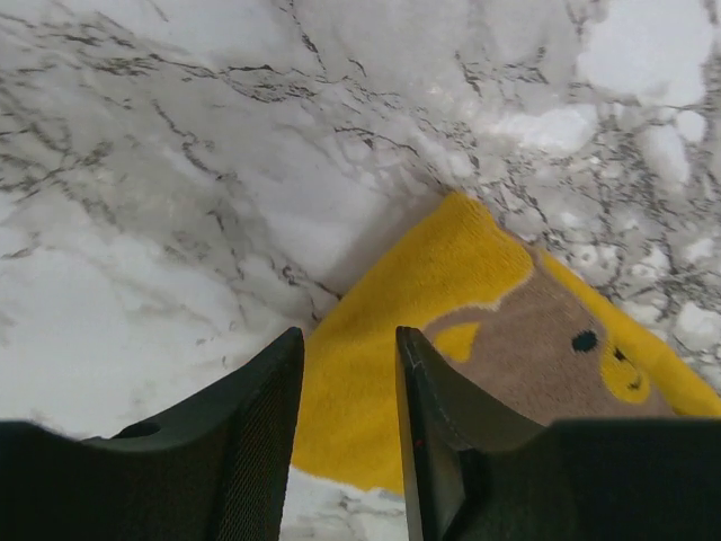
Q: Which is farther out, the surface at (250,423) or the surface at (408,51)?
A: surface at (408,51)
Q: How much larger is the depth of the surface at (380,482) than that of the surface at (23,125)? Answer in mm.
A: 64
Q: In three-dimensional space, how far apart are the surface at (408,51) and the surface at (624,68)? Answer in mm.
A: 81
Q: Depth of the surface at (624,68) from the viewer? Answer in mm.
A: 172
